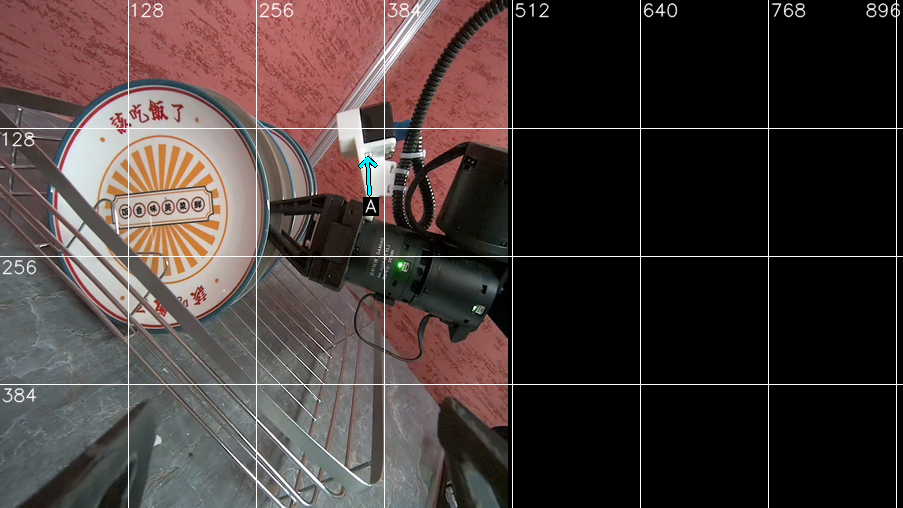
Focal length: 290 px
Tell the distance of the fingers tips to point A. 0.198 metres
